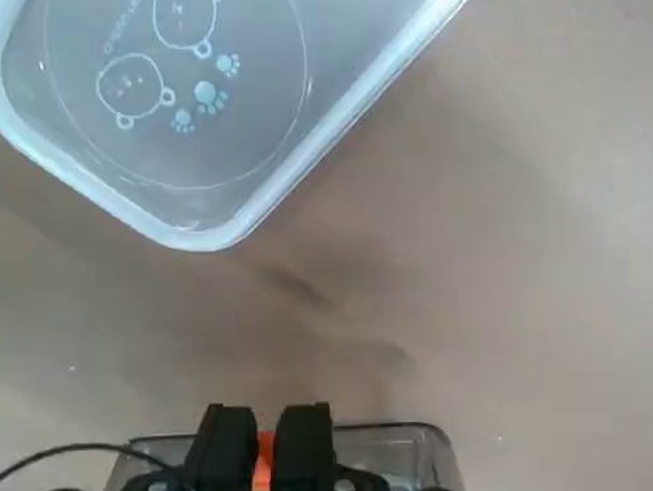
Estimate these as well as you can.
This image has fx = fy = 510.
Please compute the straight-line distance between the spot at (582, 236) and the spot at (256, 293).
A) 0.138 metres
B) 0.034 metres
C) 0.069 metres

A

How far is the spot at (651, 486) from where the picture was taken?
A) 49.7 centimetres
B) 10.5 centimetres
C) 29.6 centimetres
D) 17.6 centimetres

C

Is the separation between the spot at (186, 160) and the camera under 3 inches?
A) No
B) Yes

A

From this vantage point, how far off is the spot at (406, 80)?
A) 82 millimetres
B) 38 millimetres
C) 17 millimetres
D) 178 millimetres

D

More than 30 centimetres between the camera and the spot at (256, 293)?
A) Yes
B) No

B

